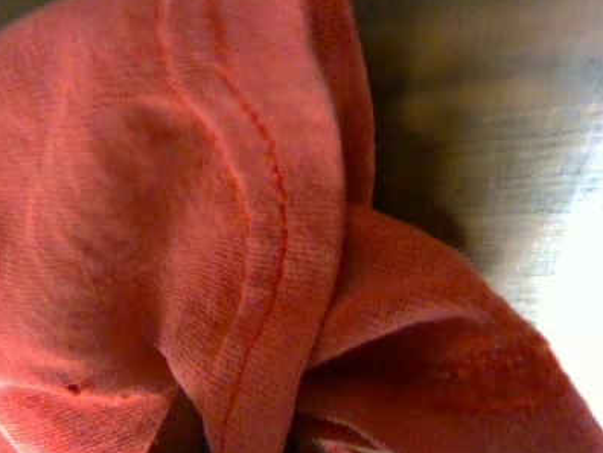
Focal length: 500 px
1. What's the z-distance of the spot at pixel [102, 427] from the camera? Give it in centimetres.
10cm.
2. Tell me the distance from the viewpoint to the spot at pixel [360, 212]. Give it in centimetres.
8cm.
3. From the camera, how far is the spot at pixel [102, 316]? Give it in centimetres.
9cm.
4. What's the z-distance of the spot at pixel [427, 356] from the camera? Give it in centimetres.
9cm.
